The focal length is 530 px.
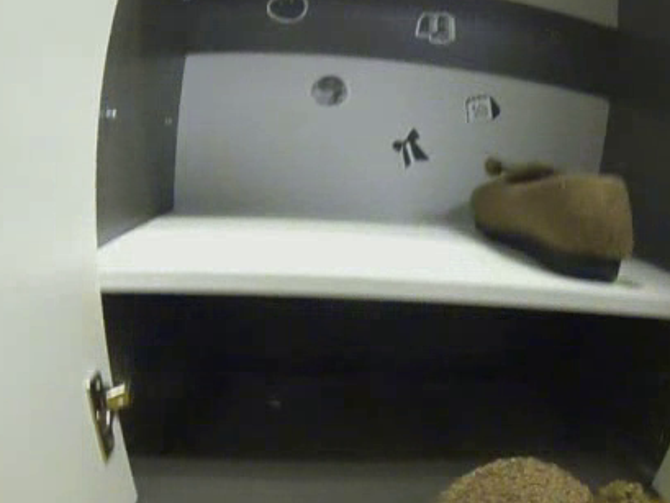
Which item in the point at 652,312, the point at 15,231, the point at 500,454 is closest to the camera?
the point at 15,231

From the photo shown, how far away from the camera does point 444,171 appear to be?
1.895 ft

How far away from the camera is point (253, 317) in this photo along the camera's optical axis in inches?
23.41

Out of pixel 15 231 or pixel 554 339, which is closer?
pixel 15 231

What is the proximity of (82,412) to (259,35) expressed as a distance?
465 millimetres

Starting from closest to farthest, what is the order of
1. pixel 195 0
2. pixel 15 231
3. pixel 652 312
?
1. pixel 15 231
2. pixel 652 312
3. pixel 195 0

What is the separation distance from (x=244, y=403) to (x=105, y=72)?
0.364 m

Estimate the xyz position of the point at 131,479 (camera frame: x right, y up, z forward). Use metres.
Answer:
(-0.153, -0.177, 0.326)

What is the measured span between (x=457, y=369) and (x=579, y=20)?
51.4 cm

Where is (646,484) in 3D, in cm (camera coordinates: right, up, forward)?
(27.6, -22.1, 35.9)

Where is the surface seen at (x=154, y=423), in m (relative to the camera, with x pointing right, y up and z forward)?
(-0.170, -0.170, 0.439)

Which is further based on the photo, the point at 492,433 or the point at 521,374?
the point at 521,374

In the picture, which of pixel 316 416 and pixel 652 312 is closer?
pixel 652 312

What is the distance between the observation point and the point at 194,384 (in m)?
0.527

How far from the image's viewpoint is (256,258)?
352 mm

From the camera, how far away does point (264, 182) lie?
1.897 feet

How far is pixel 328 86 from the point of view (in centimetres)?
55.3

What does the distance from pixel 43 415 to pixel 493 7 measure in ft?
1.988

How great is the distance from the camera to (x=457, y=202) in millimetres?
586

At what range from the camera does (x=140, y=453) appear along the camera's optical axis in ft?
1.291

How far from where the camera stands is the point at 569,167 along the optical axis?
578mm

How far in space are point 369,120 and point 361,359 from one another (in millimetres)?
310

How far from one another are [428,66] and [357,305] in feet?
1.046
